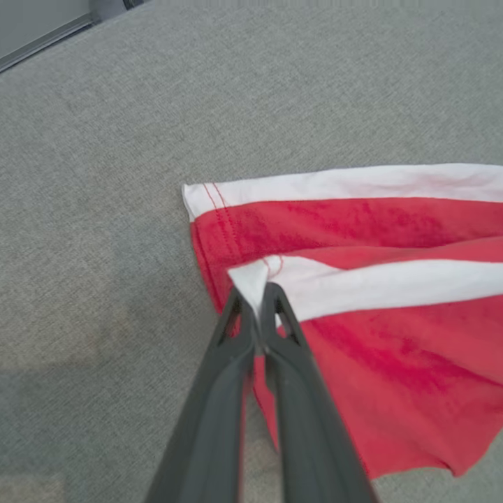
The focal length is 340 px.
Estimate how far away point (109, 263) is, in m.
0.17
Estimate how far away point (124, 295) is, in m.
0.17
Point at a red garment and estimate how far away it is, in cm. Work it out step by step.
Position in the image: (383, 232)
Endpoints: (436, 166), (446, 467)
Apparent size = √((446 - 436)² + (467 - 166)²) = 301 px
Real size ≈ 18.2 cm
Depth = focal length · real size / apparent size = 340 · 18.2 / 301 = 20.6 cm
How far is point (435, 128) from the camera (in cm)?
25.8
